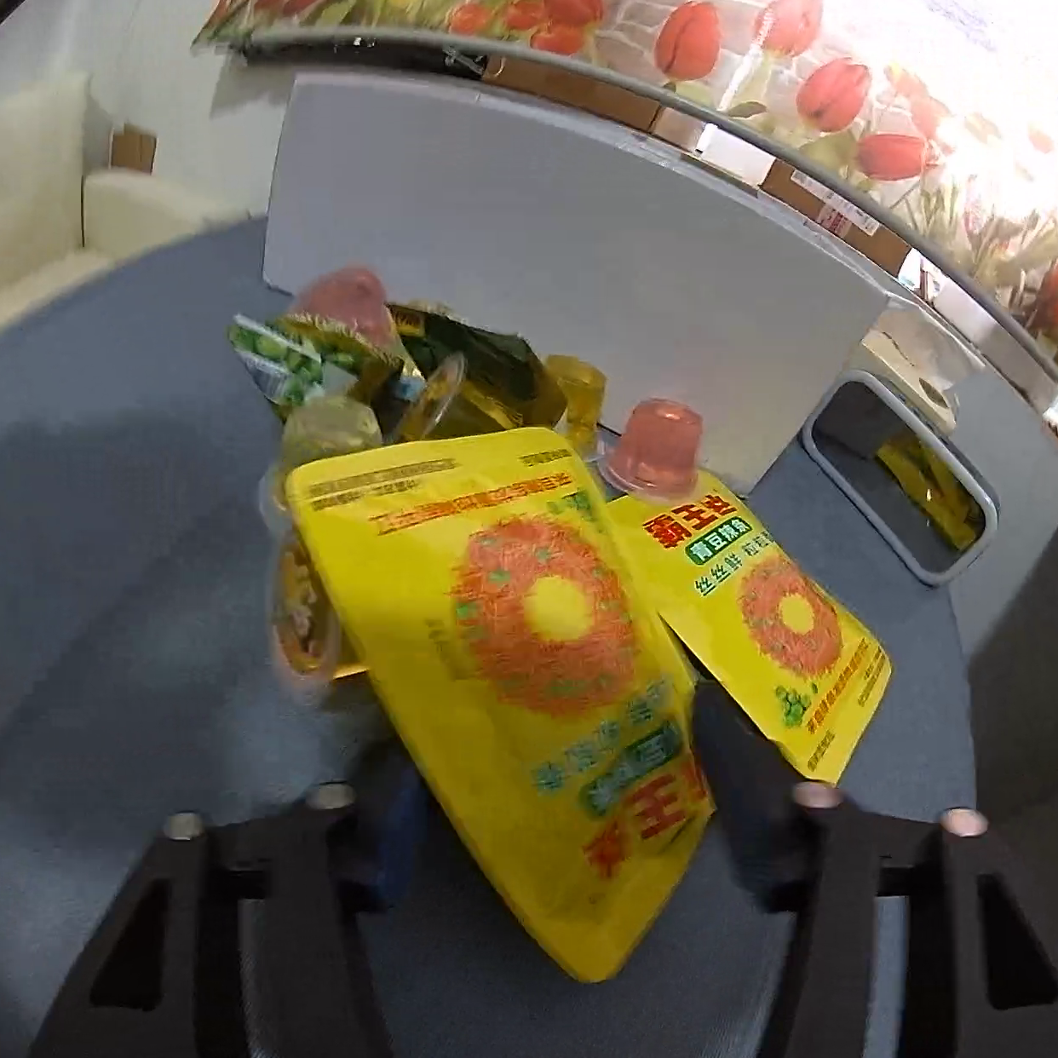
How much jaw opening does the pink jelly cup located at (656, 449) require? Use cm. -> About 4 centimeters, judging by the image.
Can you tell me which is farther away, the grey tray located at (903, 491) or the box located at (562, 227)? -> I think the grey tray.
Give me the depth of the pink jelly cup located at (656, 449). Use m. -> 0.21 meters.
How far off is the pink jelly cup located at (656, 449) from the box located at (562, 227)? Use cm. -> My estimate is 10 centimeters.
